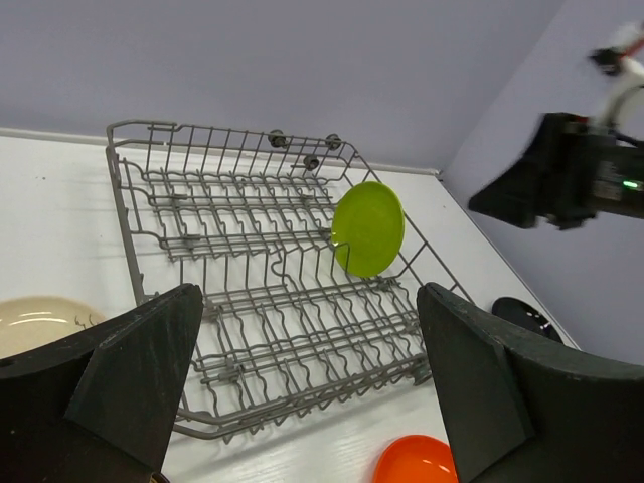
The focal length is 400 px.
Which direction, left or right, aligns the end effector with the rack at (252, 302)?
Left.

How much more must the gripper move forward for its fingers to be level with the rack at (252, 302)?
19 cm.

